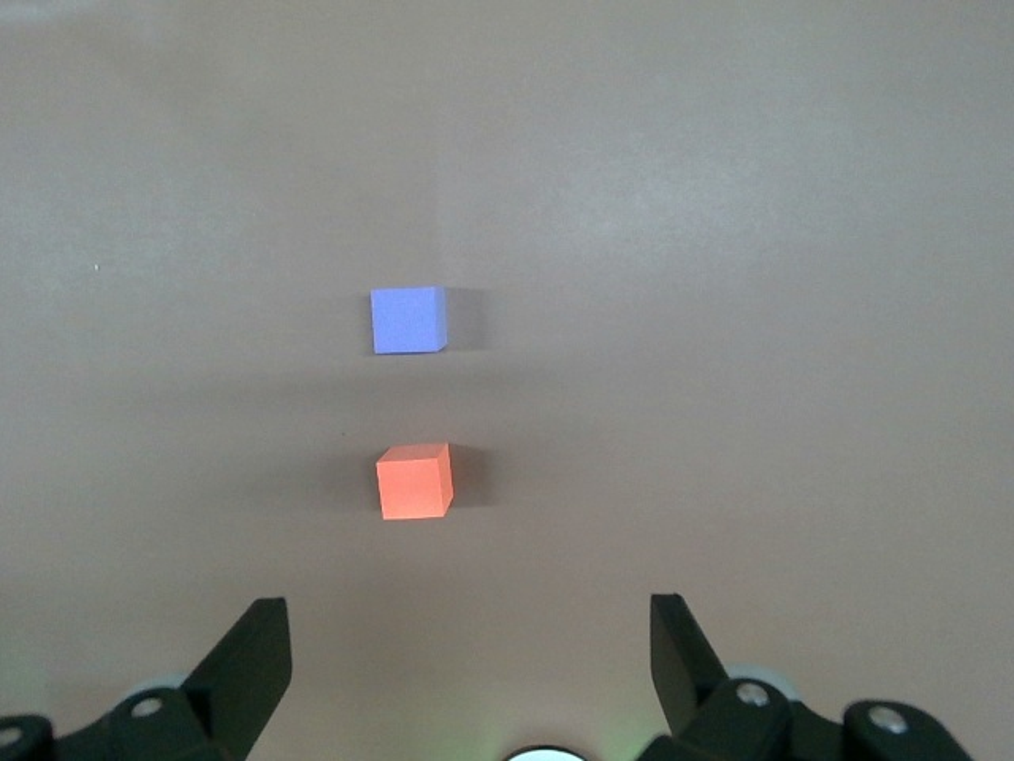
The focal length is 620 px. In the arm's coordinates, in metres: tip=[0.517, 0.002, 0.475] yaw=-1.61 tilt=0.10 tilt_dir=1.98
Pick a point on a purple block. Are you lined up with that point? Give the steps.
Purple block: at (406, 317)
Spot straight below the gripper: (538, 366)
Error right in the picture ~ -0.121 m
Error up in the picture ~ 0.054 m
Picture right, in the arm's axes = (cos(yaw), sin(yaw)) = (cos(-1.61), sin(-1.61)) = (-0.039, -0.999)
Picture up, in the arm's axes = (-sin(yaw), cos(yaw)) = (0.999, -0.039)
Move = error right * picture right + error up * picture up = -0.121 * (-0.039, -0.999) + 0.054 * (0.999, -0.039) = (0.059, 0.119) m
Goal = tip + move = (0.517, 0.002) + (0.059, 0.119) = (0.576, 0.121) m
Distance to move = sqrt(0.059**2 + 0.119**2) = 0.133 m
Lined up (within 0.02 m)? 0.133 >= 0.02, so no
